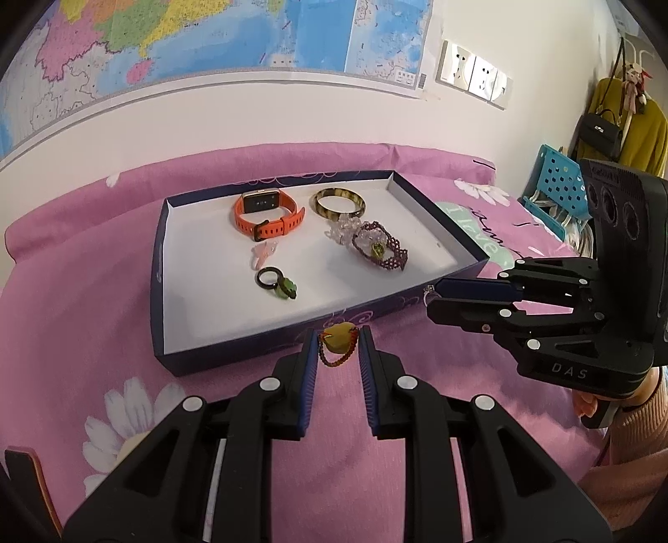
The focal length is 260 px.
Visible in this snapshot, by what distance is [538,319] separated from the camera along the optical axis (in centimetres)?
10.1

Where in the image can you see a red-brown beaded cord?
(337, 341)

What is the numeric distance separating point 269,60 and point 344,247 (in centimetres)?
25.9

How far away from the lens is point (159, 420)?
0.11 meters

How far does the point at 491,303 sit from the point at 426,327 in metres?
0.08

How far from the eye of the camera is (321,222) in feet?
0.90

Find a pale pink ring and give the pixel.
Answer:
(262, 254)

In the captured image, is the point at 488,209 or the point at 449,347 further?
the point at 488,209

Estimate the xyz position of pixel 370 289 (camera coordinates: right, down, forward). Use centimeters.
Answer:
(2.9, 1.7, 21.8)

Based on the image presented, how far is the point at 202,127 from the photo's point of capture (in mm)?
264

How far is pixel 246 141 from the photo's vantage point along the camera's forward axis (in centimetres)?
30.6

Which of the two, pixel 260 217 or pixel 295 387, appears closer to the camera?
pixel 295 387

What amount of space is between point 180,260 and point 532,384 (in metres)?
0.34

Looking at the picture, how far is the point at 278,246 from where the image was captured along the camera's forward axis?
0.24m

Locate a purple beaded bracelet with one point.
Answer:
(382,248)

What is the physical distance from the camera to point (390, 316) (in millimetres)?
202

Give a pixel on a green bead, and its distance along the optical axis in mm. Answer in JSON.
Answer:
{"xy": [290, 286], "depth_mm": 197}

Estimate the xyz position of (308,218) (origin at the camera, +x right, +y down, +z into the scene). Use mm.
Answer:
(-30, -56, 274)

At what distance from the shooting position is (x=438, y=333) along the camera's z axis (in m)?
0.20

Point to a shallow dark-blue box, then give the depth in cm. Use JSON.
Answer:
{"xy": [160, 267], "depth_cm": 17.2}

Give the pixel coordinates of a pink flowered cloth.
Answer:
(84, 317)

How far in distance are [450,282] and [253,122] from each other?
0.31m

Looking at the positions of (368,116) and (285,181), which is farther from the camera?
(368,116)
